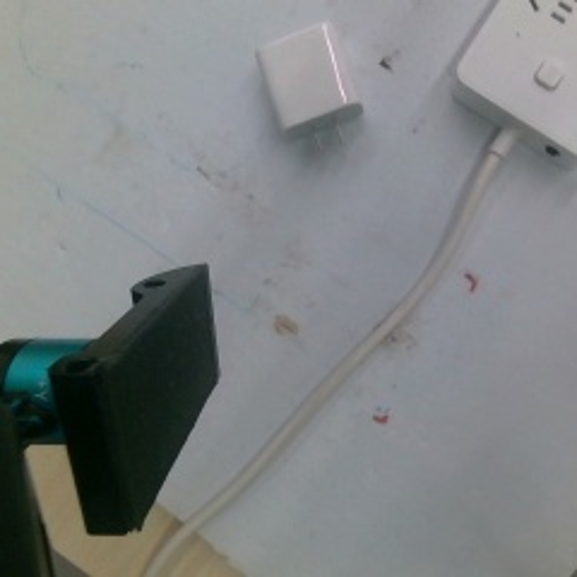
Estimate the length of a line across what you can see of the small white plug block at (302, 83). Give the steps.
Physical size ≈ 4.2 cm
Endpoints: (272, 95), (344, 68)
Apparent size = sqrt((344 - 272)^2 + (95 - 68)^2) = 77 px
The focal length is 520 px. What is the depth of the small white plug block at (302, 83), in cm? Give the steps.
Depth = focal length * physical size / apparent size = 520 * 4.2 / 77 = 28.4 cm
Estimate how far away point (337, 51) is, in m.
0.285
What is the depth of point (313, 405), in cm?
31.9
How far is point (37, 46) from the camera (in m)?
0.327
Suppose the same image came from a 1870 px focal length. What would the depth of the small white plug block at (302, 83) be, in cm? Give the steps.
Depth = focal length * physical size / apparent size = 1870 * 4.2 / 77 = 102.0 cm
